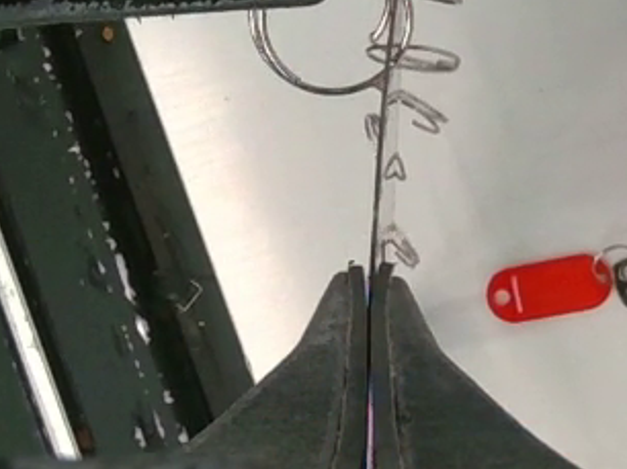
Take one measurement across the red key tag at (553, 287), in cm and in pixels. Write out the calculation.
Physical size ≈ 4.8 cm
Edges: (489, 300), (612, 276)
Size in the image = √((612 − 489)² + (300 − 276)²) = 125 px
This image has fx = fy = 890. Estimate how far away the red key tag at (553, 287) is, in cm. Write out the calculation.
Distance = focal length × physical size / size in the image = 890 × 4.8 / 125 = 34.2 cm
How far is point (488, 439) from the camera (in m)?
0.08
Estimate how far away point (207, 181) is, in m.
0.37
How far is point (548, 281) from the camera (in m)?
0.35
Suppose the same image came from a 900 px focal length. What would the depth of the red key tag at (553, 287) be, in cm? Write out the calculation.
Distance = focal length × physical size / size in the image = 900 × 4.8 / 125 = 34.6 cm
